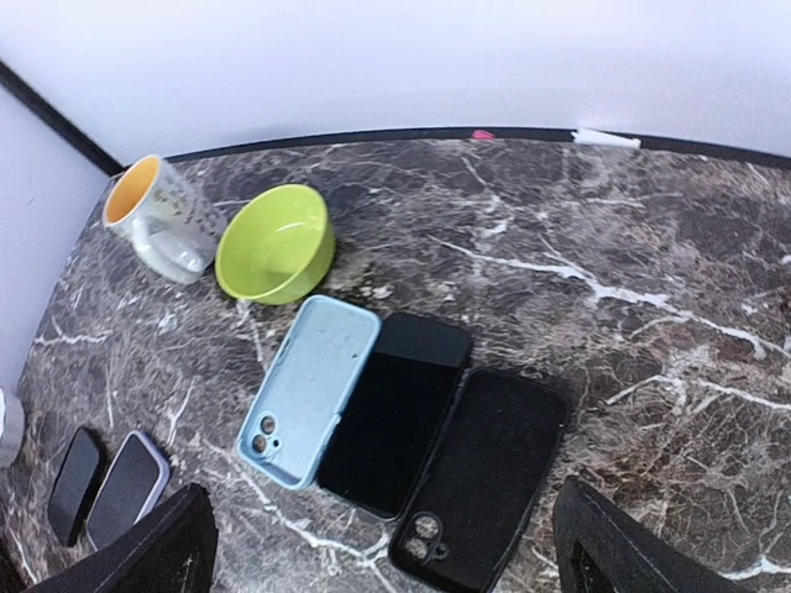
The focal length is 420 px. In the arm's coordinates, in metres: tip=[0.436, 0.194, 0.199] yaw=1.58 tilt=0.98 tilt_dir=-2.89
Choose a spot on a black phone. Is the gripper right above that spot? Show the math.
Black phone: at (396, 414)
Where the gripper would land: (483, 504)
Gap right in the picture: about -0.057 m
Gap up in the picture: about 0.067 m
Picture right, in the arm's axes = (cos(yaw), sin(yaw)) = (cos(1.58), sin(1.58)) = (-0.009, 1.000)
Picture up, in the arm's axes = (-sin(yaw), cos(yaw)) = (-1.000, -0.009)
Move = gap right * picture right + gap up * picture up = -0.057 * (-0.009, 1.000) + 0.067 * (-1.000, -0.009) = (-0.066, -0.058) m
Target = tip + move = (0.436, 0.194) + (-0.066, -0.058) = (0.370, 0.136) m
Length of the move = sqrt((-0.066)^2 + (-0.058)^2) = 0.088 m
Lined up (within 0.02 m)? 0.088 >= 0.02, so no
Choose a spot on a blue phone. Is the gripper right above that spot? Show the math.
Blue phone: at (309, 389)
Where the gripper would land: (483, 504)
Gap right in the picture: about -0.130 m
Gap up in the picture: about 0.091 m
Picture right, in the arm's axes = (cos(yaw), sin(yaw)) = (cos(1.58), sin(1.58)) = (-0.009, 1.000)
Picture up, in the arm's axes = (-sin(yaw), cos(yaw)) = (-1.000, -0.009)
Move = gap right * picture right + gap up * picture up = -0.130 * (-0.009, 1.000) + 0.091 * (-1.000, -0.009) = (-0.090, -0.131) m
Target = tip + move = (0.436, 0.194) + (-0.090, -0.131) = (0.346, 0.063) m
Length of the move = sqrt((-0.090)^2 + (-0.131)^2) = 0.159 m
Lined up (within 0.02 m)? 0.159 >= 0.02, so no
